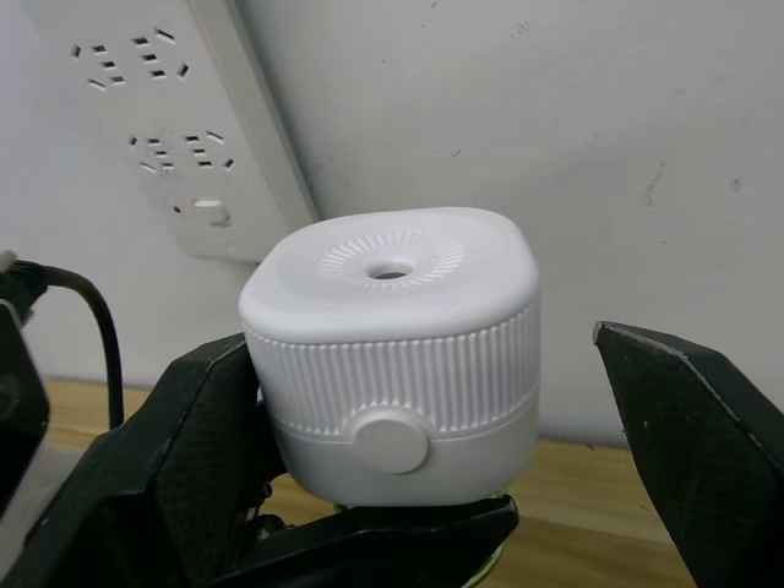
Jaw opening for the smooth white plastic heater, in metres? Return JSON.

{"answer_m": 0.047}

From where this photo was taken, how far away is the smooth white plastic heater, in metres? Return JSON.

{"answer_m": 0.069}

